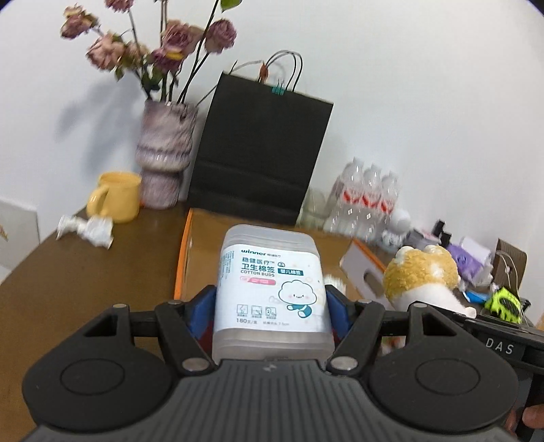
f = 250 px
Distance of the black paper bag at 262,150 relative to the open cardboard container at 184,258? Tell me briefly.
The distance is about 32.9 centimetres.

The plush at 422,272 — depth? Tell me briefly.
Roughly 20.3 centimetres.

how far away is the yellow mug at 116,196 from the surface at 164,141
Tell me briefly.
Just about 15.2 centimetres.

